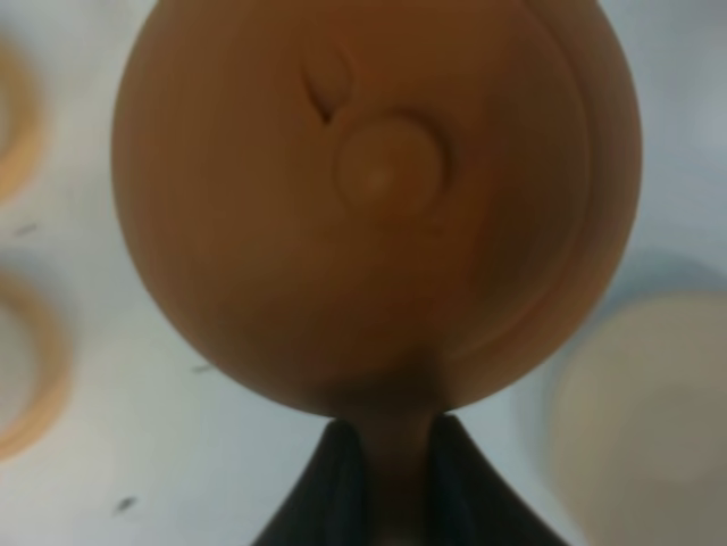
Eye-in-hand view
Say which is more distant from the camera: point (556,374) or point (440,421).
(1) point (440,421)
(2) point (556,374)
-> (2)
Depth reading at the coaster at (654,421)?
(1) 284.4 centimetres
(2) 59.8 centimetres
(3) 27.4 centimetres
(4) 130.4 centimetres
-> (3)
Tell me how far into the scene point (649,314) sits, measured from the camera.
(1) 27.3 centimetres
(2) 18.7 centimetres
-> (1)
What distance separates point (94,445) from the camera?
(1) 26.6 centimetres
(2) 86.5 centimetres
(3) 48.0 centimetres
-> (1)
